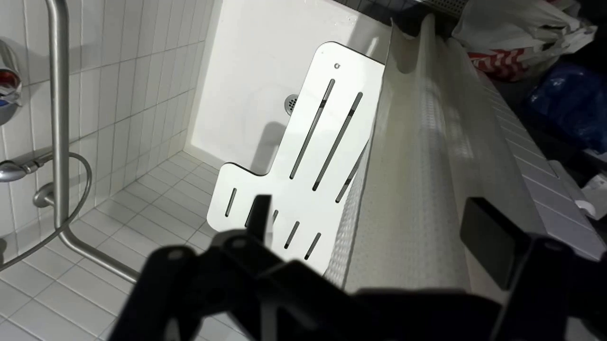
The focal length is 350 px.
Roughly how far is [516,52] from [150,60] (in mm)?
1233

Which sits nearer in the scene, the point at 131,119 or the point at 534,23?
the point at 534,23

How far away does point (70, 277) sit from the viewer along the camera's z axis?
3.602 ft

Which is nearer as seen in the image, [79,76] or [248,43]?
[79,76]

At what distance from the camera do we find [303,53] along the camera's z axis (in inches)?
59.91

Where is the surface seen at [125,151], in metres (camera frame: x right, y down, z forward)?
(-0.683, -0.072, 1.336)

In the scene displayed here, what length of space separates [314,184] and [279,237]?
0.294 m

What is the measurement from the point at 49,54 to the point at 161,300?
0.942 m

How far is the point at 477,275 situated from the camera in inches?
9.12

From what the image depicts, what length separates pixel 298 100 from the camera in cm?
108.7

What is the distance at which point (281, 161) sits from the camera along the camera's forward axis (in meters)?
1.201

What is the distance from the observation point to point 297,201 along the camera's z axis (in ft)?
4.119

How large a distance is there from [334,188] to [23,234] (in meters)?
0.963

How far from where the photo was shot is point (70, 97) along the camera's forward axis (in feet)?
3.174

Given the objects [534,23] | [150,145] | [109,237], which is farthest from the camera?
[150,145]

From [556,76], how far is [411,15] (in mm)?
559

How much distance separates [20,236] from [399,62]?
3.981 ft

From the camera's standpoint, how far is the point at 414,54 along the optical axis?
108.8cm

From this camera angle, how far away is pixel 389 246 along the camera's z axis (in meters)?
0.252

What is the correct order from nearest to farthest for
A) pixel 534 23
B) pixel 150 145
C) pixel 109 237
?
pixel 534 23 → pixel 109 237 → pixel 150 145

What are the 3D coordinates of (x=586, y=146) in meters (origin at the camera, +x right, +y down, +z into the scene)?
(0.859, -0.074, 1.058)

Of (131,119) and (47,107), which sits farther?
(131,119)

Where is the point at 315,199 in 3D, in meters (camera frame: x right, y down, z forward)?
(0.040, 0.103, 1.228)
